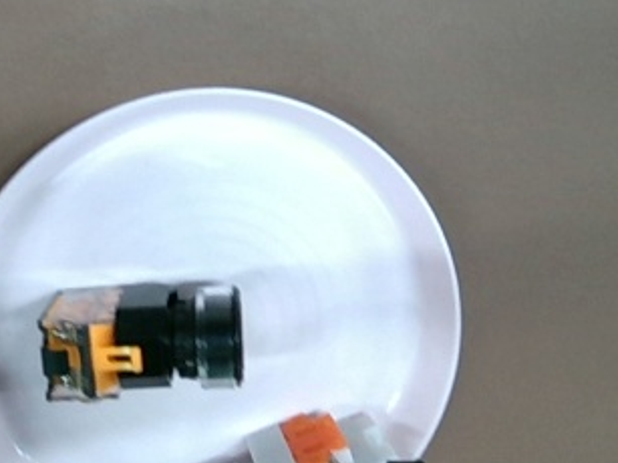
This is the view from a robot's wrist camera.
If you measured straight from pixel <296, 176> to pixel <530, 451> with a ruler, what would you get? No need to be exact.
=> 156 mm.
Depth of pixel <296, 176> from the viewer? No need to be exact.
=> 284 mm.
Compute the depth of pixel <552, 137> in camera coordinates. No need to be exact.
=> 310 mm.
